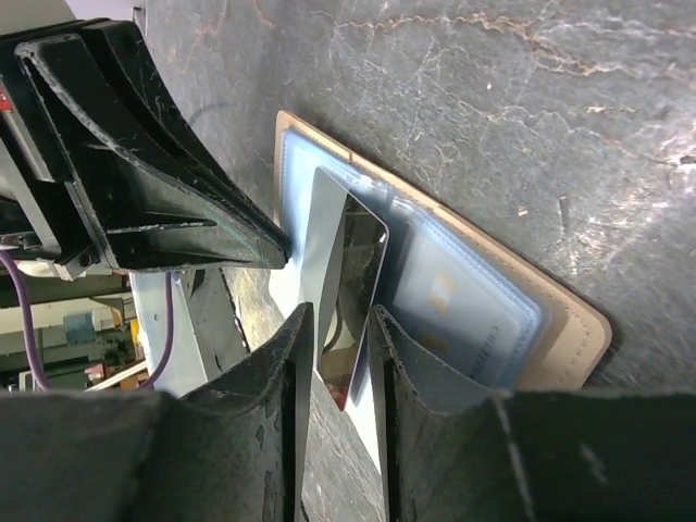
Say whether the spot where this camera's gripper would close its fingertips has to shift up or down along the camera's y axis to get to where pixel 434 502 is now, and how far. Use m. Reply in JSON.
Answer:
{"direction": "down", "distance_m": 0.017}

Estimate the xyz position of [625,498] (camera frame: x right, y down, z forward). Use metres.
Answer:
(0.019, 0.016, 0.029)

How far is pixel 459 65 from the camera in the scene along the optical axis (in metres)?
0.117

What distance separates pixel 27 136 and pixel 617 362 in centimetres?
20.0

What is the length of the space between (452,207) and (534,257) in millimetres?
30

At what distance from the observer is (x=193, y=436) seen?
4.1cm

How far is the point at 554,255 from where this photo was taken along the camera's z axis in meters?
0.100

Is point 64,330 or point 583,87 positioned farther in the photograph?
point 64,330

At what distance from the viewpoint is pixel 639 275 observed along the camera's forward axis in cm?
8.5

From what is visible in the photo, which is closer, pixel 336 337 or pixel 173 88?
pixel 336 337

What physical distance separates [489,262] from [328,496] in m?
0.164

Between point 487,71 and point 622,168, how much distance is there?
0.043 metres

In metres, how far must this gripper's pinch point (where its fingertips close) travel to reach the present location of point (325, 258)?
0.028

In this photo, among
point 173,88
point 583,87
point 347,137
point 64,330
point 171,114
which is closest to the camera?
point 583,87

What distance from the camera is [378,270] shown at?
0.466ft

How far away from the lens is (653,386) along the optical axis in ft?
0.278

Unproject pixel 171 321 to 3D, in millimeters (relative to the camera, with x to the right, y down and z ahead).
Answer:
(-188, 63, 457)

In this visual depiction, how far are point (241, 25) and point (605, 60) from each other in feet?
0.721

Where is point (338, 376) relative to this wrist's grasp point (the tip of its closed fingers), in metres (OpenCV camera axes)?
(-0.001, 0.029, 0.025)

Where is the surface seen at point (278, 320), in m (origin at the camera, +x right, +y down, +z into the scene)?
(-0.039, 0.033, 0.247)

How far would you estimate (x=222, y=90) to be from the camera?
287 mm

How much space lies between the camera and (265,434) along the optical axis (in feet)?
0.199

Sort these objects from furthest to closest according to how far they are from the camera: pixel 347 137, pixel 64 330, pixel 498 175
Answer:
pixel 64 330, pixel 347 137, pixel 498 175

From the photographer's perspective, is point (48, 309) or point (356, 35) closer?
point (356, 35)

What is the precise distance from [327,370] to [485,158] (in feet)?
0.356

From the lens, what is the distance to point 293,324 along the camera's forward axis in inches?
4.76

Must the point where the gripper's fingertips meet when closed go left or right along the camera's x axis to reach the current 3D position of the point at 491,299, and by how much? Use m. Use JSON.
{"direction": "right", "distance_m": 0.040}
